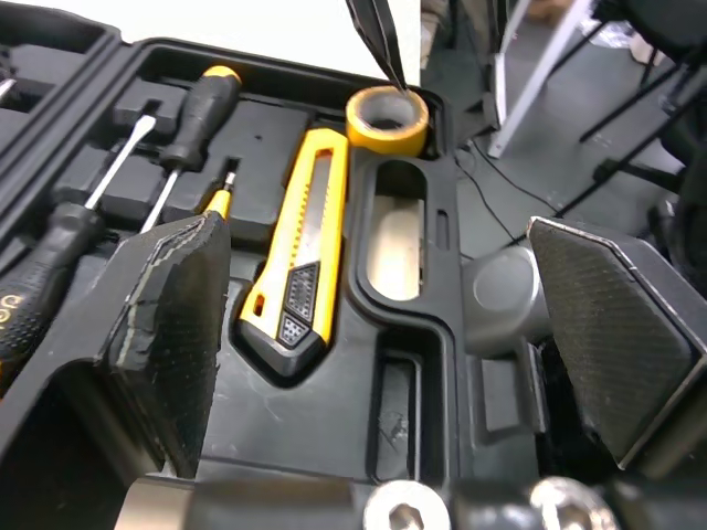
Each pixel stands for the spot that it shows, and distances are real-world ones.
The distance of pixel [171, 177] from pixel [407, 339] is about 5.3 inches.
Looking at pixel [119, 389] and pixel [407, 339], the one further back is pixel [407, 339].
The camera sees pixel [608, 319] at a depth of 2.8 inches.
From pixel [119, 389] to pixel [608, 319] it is 2.9 inches.
